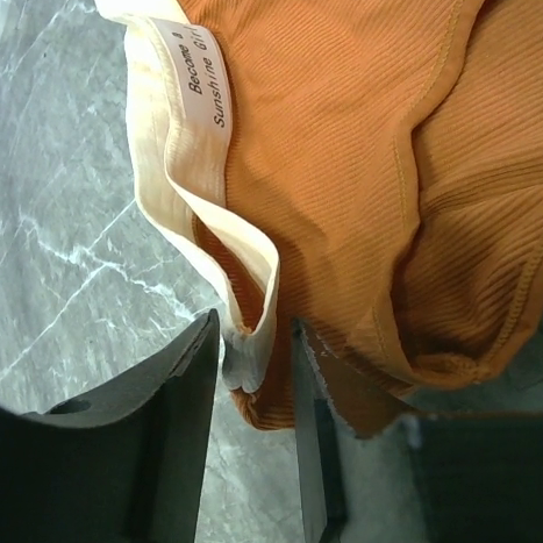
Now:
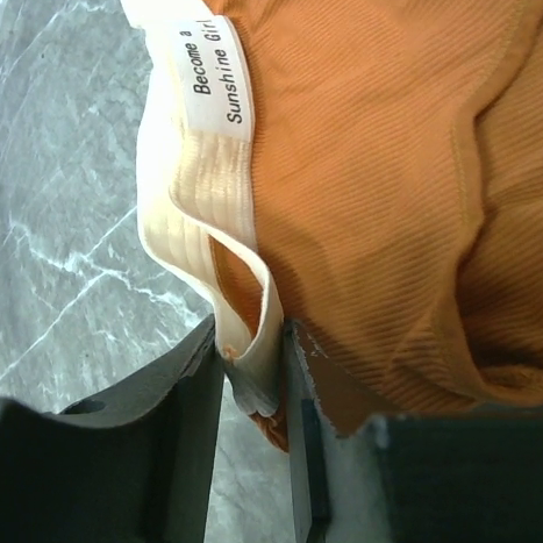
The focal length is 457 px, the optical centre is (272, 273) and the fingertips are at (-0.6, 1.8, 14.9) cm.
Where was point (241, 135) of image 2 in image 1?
[223, 138]
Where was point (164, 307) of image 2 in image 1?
[156, 298]
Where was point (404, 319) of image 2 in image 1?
[354, 312]
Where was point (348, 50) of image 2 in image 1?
[311, 63]
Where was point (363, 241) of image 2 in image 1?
[327, 241]
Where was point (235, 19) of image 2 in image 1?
[214, 30]
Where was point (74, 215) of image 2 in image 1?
[77, 210]
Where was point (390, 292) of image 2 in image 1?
[346, 288]
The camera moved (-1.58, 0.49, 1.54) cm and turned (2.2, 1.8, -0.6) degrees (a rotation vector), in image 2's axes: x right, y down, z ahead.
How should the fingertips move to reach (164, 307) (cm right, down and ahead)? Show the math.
In image 1: (156, 298)
Lens distortion: small
Corrected for the turn = (156, 298) rotated by (-2.2, -1.8, 0.6) degrees = (140, 315)
Disparity in x = 140 − 164 = -24 px
Pixels from centre = 140 − 272 = -132 px
Depth = (focal length × move right − pixels from centre × move ahead) ÷ disparity = (457 × (-1.58) − (-132) × 1.54) ÷ (-24) = (-722.06 − (-203.28)) ÷ (-24) = -518.78 ÷ (-24) = 21.6 cm
Right of the camera = (x − centre x) × depth ÷ focal length = (164 − 272) × 21.6 ÷ 457 = -5.1 cm
Down from the camera = (y − centre y) × depth ÷ focal length = (307 − 273) × 21.6 ÷ 457 = 1.6 cm
Offset = (right, down, depth) − fingertips = (-5.1, 1.6, 21.6) − (-0.6, 1.8, 14.9) = (-4.5, -0.2, 6.7) cm
Would closing now pinch that exact spot? no
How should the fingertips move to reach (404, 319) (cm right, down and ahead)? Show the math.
In image 1: (354, 312)
Lens distortion: small
Corrected for the turn = (354, 312) rotated by (-2.2, -1.8, 0.6) degrees = (339, 330)
Disparity in x = 339 − 404 = -65 px
Pixels from centre = 339 − 272 = 67 px
Depth = (focal length × move right − pixels from centre × move ahead) ÷ disparity = (457 × (-1.58) − 67 × 1.54) ÷ (-65) = (-722.06 − 103.18) ÷ (-65) = -825.24 ÷ (-65) = 12.7 cm
Right of the camera = (x − centre x) × depth ÷ focal length = (404 − 272) × 12.7 ÷ 457 = 3.7 cm
Down from the camera = (y − centre y) × depth ÷ focal length = (319 − 273) × 12.7 ÷ 457 = 1.3 cm
Offset = (right, down, depth) − fingertips = (3.7, 1.3, 12.7) − (-0.6, 1.8, 14.9) = (4.3, -0.5, -2.2) cm
Would closing now pinch that exact spot? no
